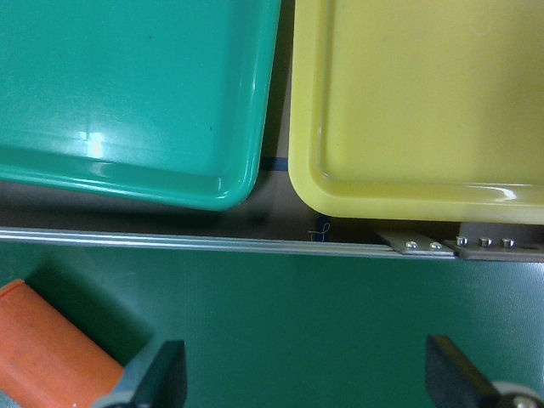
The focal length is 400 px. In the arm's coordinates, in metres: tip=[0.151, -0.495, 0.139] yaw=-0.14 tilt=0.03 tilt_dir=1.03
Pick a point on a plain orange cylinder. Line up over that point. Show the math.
Plain orange cylinder: pixel (53, 367)
Going straight down, the gripper lands at: (293, 291)
Gap right in the image ≈ -0.133 m
Gap up in the image ≈ -0.036 m
Image right, in the arm's axes = (cos(yaw), sin(yaw)) = (cos(-0.14), sin(-0.14)) = (0.990, -0.140)
Image up, in the arm's axes = (-sin(yaw), cos(yaw)) = (0.140, 0.990)
Move = gap right × image right + gap up × image up = -0.133 × (0.990, -0.140) + (-0.036) × (0.140, 0.990) = (-0.137, -0.017) m
Goal = tip + move = (0.151, -0.495) + (-0.137, -0.017) = (0.014, -0.512) m
Distance to move = √((-0.137)² + (-0.017)²) = 0.138 m
Lined up already (within 0.02 m)? 0.138 ≥ 0.02, so no
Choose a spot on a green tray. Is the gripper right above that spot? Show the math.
Green tray: pixel (133, 99)
Going straight down, the gripper lands at: (293, 291)
Gap right in the image ≈ -0.108 m
Gap up in the image ≈ 0.123 m
Image right, in the arm's axes = (cos(yaw), sin(yaw)) = (cos(-0.14), sin(-0.14)) = (0.990, -0.140)
Image up, in the arm's axes = (-sin(yaw), cos(yaw)) = (0.140, 0.990)
Move = gap right × image right + gap up × image up = -0.108 × (0.990, -0.140) + 0.123 × (0.140, 0.990) = (-0.090, 0.137) m
Goal = tip + move = (0.151, -0.495) + (-0.090, 0.137) = (0.061, -0.358) m
Distance to move = √((-0.090)² + 0.137²) = 0.164 m
Lined up (within 0.02 m)? 0.164 ≥ 0.02, so no
